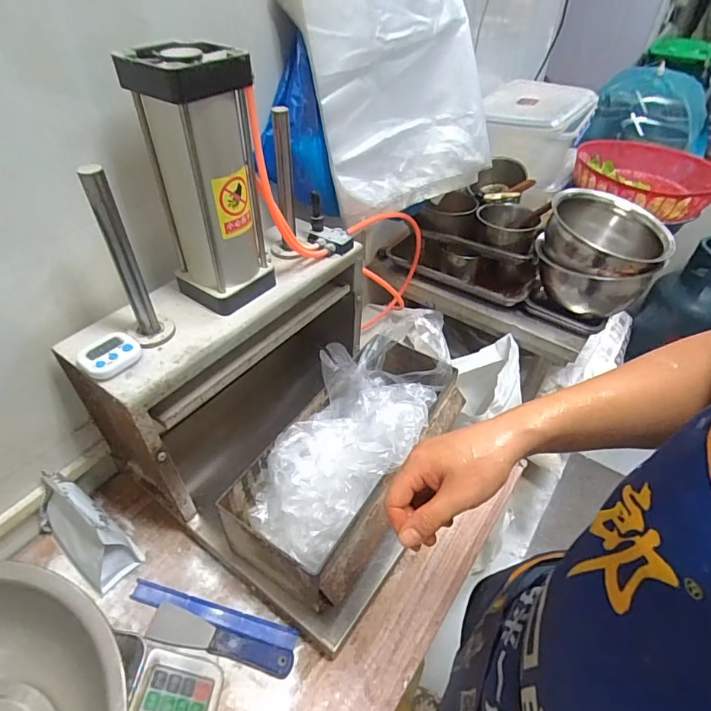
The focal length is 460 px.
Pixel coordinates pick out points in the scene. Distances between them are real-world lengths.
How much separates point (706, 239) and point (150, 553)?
208.2cm

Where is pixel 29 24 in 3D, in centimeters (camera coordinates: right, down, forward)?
(-34.9, -35.4, 49.5)

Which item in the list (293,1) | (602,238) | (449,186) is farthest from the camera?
(602,238)

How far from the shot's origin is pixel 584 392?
417 millimetres

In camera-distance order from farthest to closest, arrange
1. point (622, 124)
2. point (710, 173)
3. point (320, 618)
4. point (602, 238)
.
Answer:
point (622, 124)
point (710, 173)
point (602, 238)
point (320, 618)

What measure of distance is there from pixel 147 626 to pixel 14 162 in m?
0.652

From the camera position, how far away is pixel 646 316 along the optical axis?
184.8 centimetres

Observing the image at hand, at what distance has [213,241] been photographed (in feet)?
2.031

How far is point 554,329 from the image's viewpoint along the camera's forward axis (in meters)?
1.104

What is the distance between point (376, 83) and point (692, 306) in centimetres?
158.9

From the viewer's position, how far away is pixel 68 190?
600 mm

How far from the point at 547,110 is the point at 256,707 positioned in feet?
5.064

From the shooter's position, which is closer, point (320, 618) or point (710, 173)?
point (320, 618)

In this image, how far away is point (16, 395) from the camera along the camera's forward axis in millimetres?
659

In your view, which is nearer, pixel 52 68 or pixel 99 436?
pixel 52 68

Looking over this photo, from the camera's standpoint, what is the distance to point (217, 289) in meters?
0.664

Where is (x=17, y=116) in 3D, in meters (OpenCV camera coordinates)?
(-0.389, -0.275, 0.531)

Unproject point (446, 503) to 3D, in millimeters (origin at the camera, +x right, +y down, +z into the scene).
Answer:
(76, 124, 388)

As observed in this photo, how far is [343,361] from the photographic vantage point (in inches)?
31.39

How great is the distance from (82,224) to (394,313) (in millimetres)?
863

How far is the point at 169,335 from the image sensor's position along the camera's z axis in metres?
0.642

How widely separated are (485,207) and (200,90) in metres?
0.849
